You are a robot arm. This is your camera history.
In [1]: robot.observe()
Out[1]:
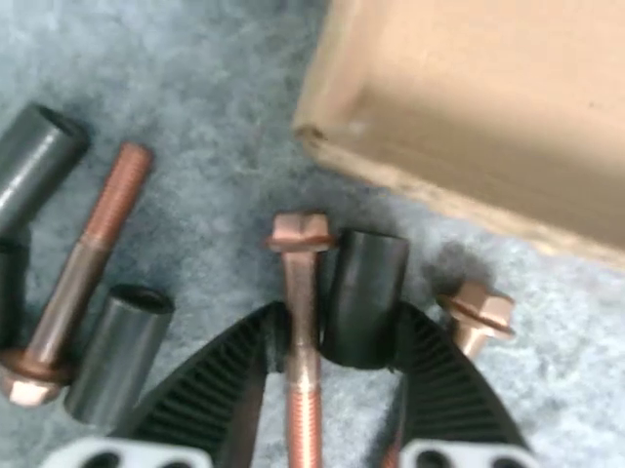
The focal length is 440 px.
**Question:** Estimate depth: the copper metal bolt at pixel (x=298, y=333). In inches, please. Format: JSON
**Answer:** {"answer_in": 4.6}

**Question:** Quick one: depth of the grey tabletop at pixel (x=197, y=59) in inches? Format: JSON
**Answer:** {"answer_in": 4.8}

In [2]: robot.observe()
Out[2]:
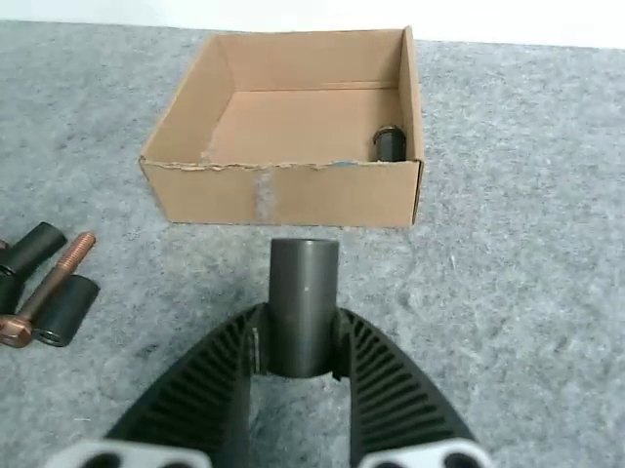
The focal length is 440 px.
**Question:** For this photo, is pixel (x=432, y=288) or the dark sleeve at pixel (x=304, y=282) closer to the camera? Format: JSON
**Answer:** {"answer": "dark sleeve at pixel (x=304, y=282)"}

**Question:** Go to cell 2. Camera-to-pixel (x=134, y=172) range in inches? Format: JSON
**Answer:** {"answer_in": 12.3}

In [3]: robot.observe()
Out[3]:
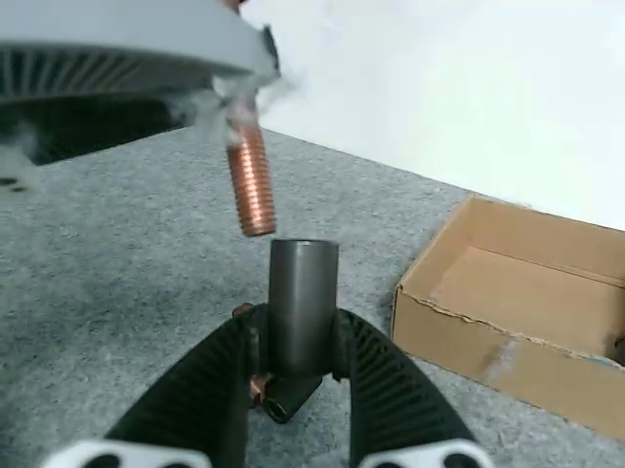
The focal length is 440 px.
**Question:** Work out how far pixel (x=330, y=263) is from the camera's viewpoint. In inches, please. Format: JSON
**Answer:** {"answer_in": 4.3}

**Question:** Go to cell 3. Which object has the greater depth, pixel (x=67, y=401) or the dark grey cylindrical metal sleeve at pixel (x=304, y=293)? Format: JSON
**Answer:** {"answer": "pixel (x=67, y=401)"}

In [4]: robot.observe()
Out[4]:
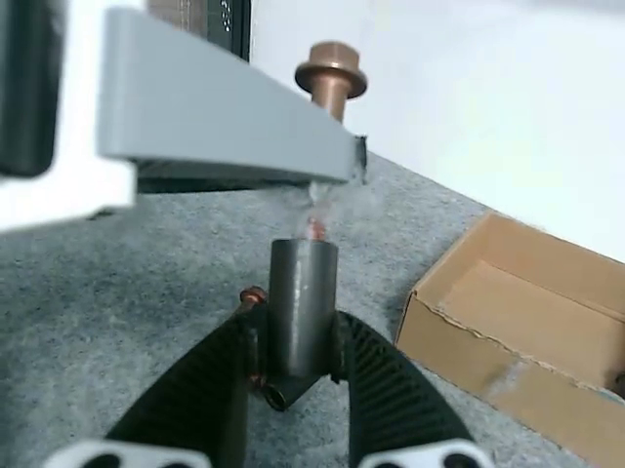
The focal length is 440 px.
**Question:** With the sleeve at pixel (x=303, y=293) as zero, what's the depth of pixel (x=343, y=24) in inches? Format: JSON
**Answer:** {"answer_in": 18.2}

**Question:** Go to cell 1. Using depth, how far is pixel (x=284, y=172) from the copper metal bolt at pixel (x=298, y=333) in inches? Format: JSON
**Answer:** {"answer_in": 1.7}

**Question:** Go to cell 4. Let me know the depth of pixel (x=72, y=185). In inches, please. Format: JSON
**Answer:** {"answer_in": 2.5}

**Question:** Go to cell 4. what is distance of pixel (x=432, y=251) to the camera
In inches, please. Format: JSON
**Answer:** {"answer_in": 16.1}

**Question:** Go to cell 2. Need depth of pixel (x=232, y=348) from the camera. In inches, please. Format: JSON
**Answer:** {"answer_in": 3.9}

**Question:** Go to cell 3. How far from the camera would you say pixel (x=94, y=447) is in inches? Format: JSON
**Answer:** {"answer_in": 2.5}

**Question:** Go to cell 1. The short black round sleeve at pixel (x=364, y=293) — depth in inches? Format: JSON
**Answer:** {"answer_in": 4.3}

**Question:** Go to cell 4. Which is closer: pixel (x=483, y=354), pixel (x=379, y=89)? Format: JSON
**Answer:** {"answer": "pixel (x=483, y=354)"}

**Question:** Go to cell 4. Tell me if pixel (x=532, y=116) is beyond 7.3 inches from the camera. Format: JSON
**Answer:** {"answer": true}

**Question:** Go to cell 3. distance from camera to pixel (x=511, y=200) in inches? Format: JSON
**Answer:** {"answer_in": 18.8}

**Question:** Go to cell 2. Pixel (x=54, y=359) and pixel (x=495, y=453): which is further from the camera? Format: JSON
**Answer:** {"answer": "pixel (x=54, y=359)"}

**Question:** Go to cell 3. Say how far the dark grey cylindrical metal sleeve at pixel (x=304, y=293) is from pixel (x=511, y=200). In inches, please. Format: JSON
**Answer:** {"answer_in": 16.8}

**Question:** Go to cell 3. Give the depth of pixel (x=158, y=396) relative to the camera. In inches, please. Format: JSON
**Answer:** {"answer_in": 3.1}

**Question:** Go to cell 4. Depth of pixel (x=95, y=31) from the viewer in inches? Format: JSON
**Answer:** {"answer_in": 2.5}

